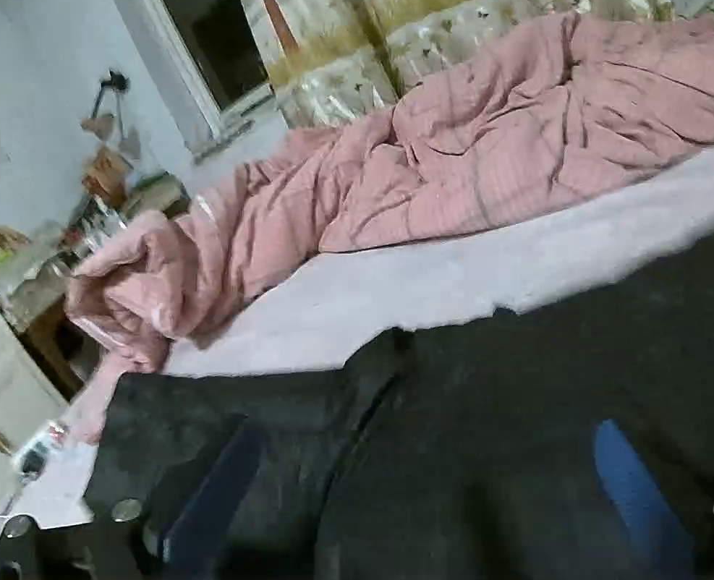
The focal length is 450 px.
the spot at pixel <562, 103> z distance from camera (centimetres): 55.3
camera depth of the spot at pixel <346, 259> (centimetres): 71.4
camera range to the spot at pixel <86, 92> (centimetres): 167.4
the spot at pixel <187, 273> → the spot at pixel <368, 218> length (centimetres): 32.4
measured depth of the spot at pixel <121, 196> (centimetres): 174.5
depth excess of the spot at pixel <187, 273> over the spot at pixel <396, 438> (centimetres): 46.5
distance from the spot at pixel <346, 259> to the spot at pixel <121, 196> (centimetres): 150.7
